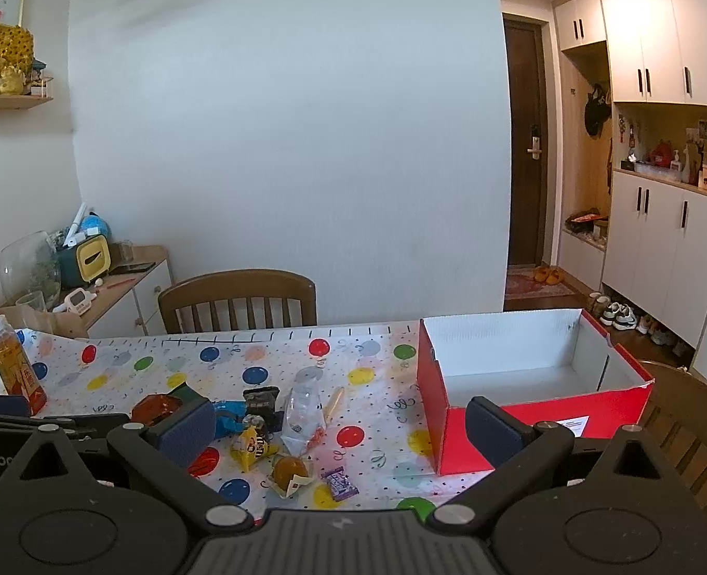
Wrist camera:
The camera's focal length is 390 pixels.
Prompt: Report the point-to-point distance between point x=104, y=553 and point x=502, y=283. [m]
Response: 1.563

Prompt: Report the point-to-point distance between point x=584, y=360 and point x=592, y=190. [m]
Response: 2.864

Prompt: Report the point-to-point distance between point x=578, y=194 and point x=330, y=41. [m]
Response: 2.511

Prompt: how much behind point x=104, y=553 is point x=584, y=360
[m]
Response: 0.499

